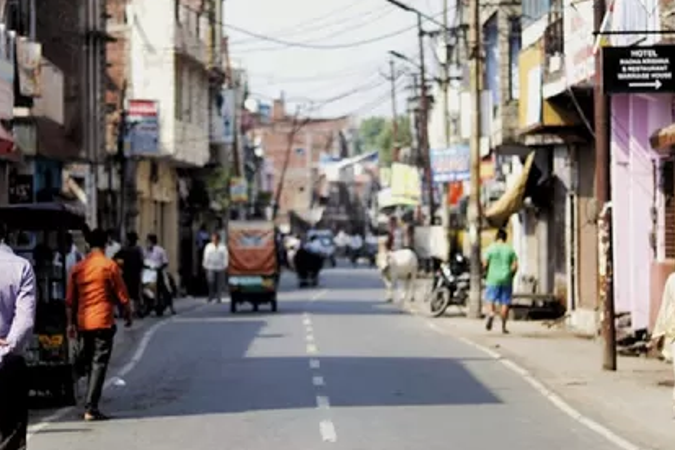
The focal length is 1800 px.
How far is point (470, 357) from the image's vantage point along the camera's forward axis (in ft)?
94.0

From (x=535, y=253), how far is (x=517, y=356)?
751 inches

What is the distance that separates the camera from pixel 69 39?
49519 millimetres

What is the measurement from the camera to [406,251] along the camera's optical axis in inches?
2110

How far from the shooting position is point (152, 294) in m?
44.9

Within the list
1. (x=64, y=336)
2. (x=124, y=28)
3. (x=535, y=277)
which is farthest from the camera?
(x=124, y=28)

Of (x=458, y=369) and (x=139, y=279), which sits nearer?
(x=458, y=369)

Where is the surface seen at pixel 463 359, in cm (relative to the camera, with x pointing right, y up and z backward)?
(198, -211, -2826)

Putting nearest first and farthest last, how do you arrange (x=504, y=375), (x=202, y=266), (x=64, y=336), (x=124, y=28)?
(x=64, y=336) < (x=504, y=375) < (x=202, y=266) < (x=124, y=28)

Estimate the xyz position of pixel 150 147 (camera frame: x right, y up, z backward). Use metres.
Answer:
(-6.02, 2.50, -58.07)

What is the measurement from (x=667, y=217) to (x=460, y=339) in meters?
4.86

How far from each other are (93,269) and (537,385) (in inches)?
267

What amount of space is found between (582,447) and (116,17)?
5507 cm

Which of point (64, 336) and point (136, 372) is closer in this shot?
point (64, 336)

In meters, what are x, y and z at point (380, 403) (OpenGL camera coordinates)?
(0.50, -2.05, -20.67)

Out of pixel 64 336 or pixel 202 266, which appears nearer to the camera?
pixel 64 336

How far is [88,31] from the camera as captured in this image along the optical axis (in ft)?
164

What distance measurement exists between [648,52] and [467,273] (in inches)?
854

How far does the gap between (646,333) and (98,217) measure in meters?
29.5

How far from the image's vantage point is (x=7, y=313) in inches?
420

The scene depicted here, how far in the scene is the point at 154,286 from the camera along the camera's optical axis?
148 ft

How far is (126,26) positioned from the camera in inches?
2703

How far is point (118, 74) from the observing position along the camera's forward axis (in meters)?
68.8
